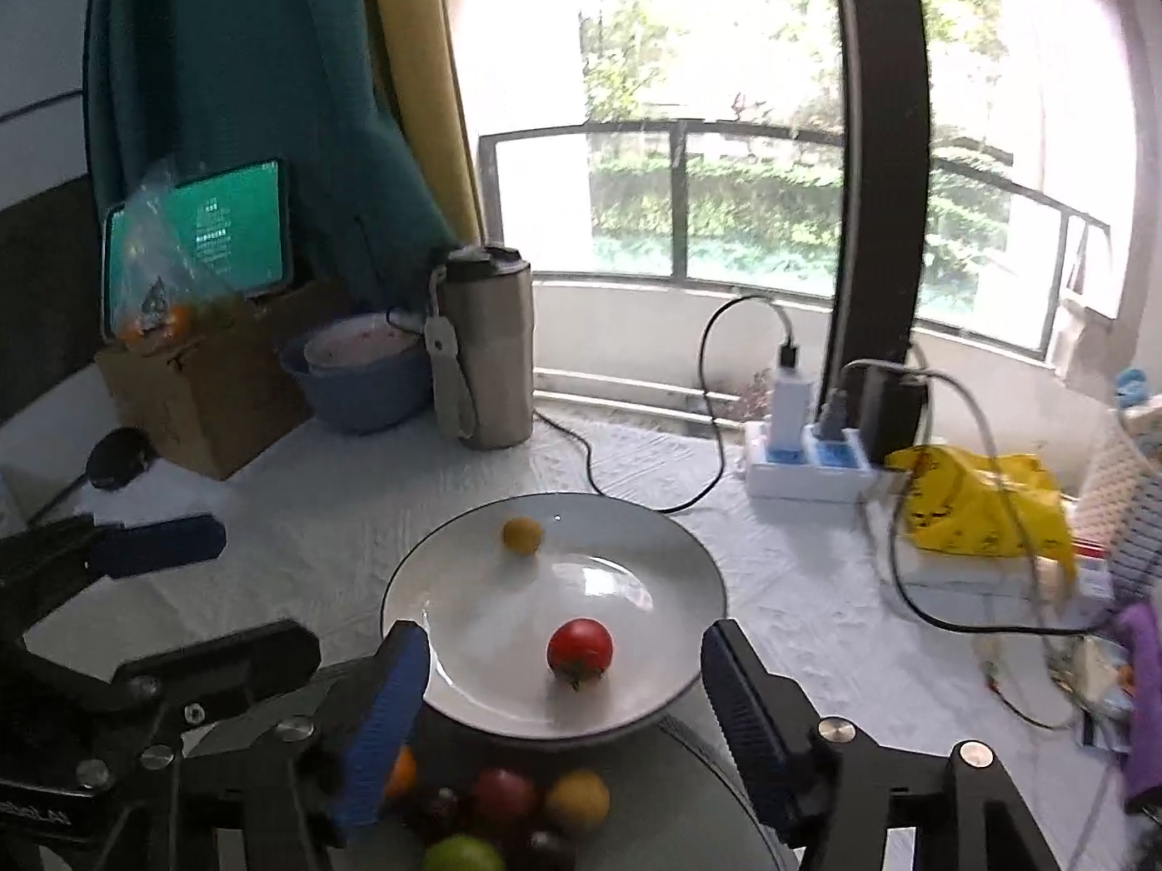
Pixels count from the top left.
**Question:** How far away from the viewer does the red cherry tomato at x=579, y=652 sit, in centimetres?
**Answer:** About 22.2 cm

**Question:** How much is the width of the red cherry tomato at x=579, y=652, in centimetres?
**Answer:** About 3.1 cm

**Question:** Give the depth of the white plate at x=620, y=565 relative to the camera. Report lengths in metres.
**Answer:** About 0.303 m

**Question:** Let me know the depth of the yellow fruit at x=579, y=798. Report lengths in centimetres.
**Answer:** About 17.2 cm

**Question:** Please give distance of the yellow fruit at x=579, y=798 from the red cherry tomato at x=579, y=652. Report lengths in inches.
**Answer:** About 2.7 in

